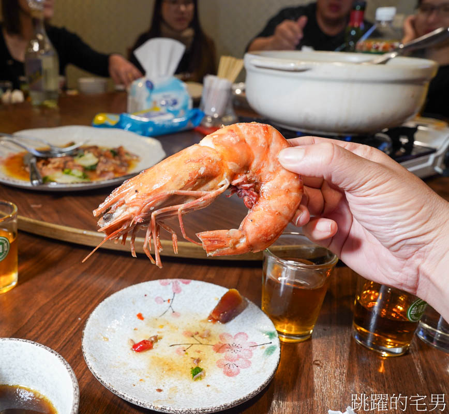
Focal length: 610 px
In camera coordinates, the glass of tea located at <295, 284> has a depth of five hundred five millimetres.
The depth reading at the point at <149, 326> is five hundred seven millimetres.
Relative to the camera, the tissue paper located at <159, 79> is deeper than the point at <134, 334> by four hundred sixty-three millimetres.
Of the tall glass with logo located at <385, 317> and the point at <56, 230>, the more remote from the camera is the point at <56, 230>.
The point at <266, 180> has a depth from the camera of four hundred eighty-nine millimetres.
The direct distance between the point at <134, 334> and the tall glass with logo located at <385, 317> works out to two hundred six millimetres.
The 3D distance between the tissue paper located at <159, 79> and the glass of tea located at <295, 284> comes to five hundred forty-nine millimetres.
